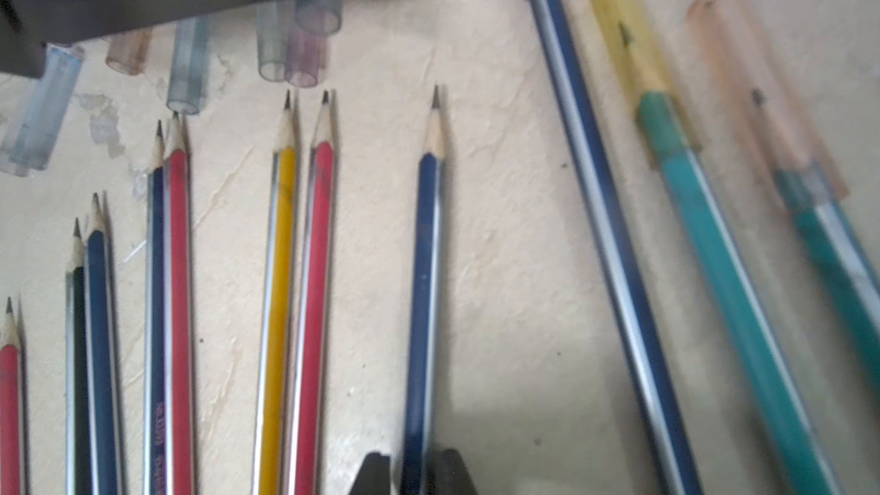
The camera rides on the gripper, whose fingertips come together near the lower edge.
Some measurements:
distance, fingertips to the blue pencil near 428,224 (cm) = 5.7
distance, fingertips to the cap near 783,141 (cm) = 10.4
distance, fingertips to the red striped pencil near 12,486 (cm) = 15.0
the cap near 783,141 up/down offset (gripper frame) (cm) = up by 6.8
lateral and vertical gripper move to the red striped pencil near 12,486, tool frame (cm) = left by 13.9, down by 4.6
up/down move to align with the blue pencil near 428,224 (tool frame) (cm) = up by 4.5
